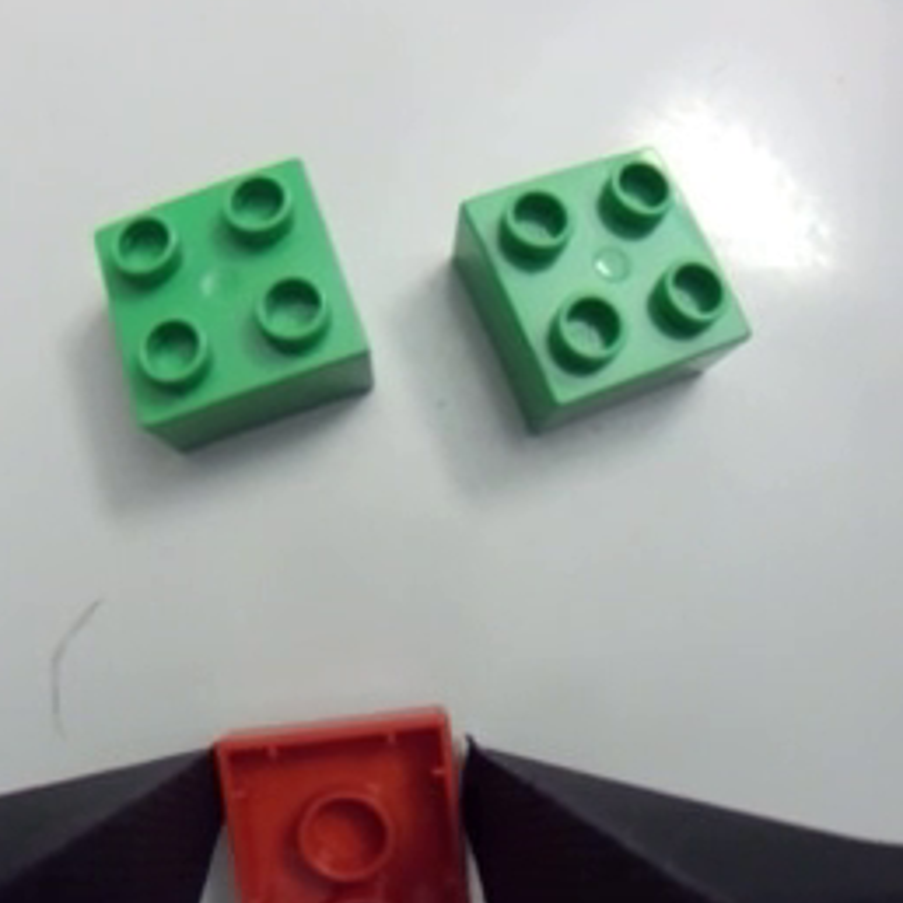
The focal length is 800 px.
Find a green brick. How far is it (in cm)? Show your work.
Position in the image: (239, 330)
Opposite edges: (120, 343), (340, 270)
Span in pixels = √((340 − 120)² + (343 − 270)²) = 232 px
Physical span ≈ 3.0 cm
Distance from the camera = focal length × physical span ÷ span in pixels = 800 × 3.0 ÷ 232 = 10.3 cm
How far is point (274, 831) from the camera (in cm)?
10.7
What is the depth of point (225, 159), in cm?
12.0
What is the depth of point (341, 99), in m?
0.119
